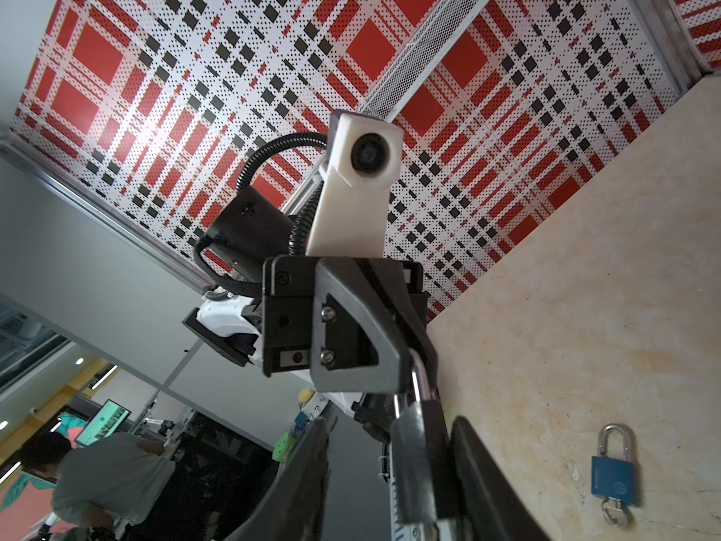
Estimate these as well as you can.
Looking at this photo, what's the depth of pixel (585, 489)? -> 31.3 cm.
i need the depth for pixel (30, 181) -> 71.9 cm.
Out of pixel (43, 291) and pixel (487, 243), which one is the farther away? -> Pixel (43, 291).
